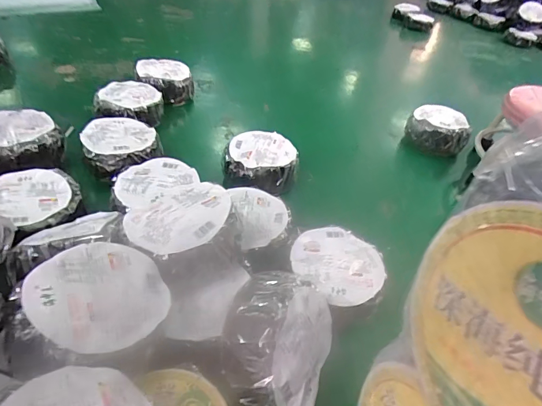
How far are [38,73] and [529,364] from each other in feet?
4.994

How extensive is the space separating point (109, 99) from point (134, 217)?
1.863 feet

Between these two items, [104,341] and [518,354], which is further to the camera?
[104,341]

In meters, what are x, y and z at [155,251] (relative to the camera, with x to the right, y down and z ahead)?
(-0.162, 0.068, 0.532)

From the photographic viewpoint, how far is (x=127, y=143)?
85.8 centimetres

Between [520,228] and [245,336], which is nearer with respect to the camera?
[520,228]

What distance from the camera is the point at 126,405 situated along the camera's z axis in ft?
1.192

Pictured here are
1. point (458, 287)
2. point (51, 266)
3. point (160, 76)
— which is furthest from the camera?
point (160, 76)

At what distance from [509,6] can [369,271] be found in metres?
2.380

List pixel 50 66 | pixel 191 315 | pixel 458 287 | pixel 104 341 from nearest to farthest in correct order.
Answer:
pixel 458 287
pixel 104 341
pixel 191 315
pixel 50 66

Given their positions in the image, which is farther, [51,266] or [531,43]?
[531,43]

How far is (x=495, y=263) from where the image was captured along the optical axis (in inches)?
6.70

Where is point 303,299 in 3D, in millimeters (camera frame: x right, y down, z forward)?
(42, 126, 496)

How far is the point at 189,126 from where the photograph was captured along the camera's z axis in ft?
4.069

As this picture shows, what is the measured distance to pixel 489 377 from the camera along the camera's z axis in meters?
0.178

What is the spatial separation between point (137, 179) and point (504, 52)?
2123 millimetres

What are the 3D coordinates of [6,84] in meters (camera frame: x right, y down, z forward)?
(-0.826, -0.370, 1.183)

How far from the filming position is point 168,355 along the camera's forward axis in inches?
19.13

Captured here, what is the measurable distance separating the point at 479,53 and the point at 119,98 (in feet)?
5.789

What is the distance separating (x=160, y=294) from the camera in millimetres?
487

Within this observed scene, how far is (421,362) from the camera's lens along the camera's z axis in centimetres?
23.2

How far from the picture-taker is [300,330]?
0.476 metres

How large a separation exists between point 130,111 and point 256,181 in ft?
1.390
